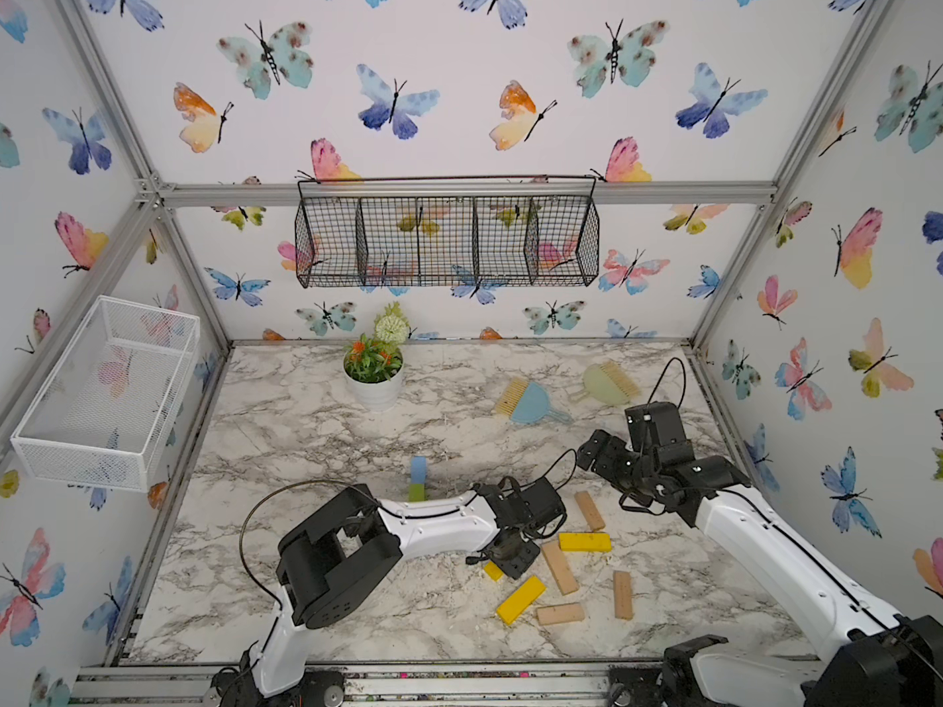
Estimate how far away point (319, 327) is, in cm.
124.4
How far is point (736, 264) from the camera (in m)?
1.073
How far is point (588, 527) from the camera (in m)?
0.928
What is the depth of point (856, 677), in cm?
39.4
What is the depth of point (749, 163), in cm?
92.4
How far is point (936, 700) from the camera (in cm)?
40.5
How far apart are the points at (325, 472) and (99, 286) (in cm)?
50.0
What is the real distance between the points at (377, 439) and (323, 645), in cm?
40.1
